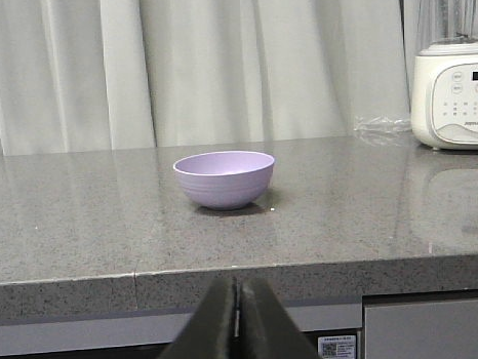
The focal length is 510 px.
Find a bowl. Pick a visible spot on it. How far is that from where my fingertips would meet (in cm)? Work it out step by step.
Where the fingertips would meet: pixel (240, 315), depth: about 12.0 cm
Bowl: pixel (223, 181), depth: about 60.9 cm
Ahead = object depth - fingertip depth = 60.9 - 12.0 = 48.9 cm
Right of the fingertips: about -2.0 cm
Down from the fingertips: about -3.8 cm
Total distance = sqrt(ahead^2 + right^2 + down^2) = sqrt(48.9^2 + (-2.0)^2 + (-3.8)^2) = 49.1 cm
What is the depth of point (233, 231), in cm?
58.5
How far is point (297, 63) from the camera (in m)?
1.08
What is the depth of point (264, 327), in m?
0.09
